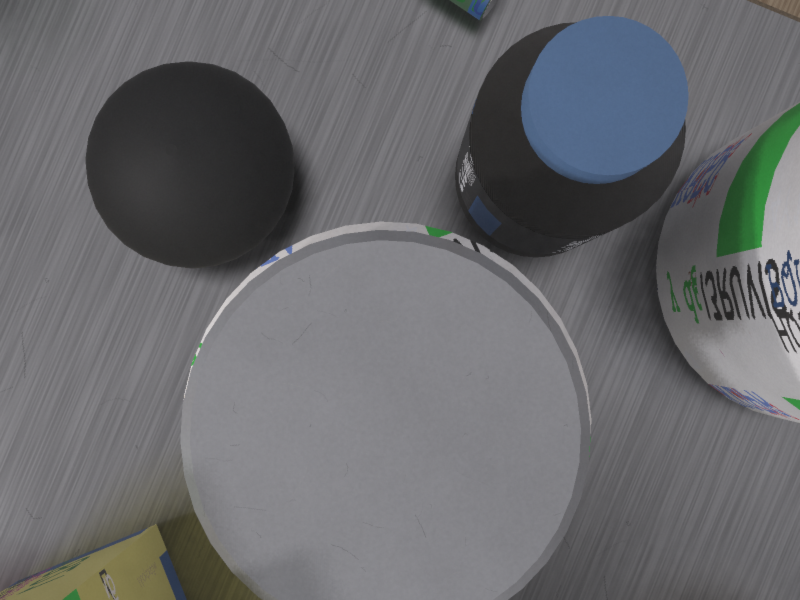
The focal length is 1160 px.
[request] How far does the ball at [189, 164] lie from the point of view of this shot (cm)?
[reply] ~27.8 cm
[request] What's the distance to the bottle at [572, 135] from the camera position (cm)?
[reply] ~21.7 cm
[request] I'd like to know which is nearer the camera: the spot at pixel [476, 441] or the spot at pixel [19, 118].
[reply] the spot at pixel [476, 441]
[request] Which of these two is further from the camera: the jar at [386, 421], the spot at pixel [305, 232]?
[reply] the spot at pixel [305, 232]
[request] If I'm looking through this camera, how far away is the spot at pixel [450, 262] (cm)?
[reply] ~20.2 cm
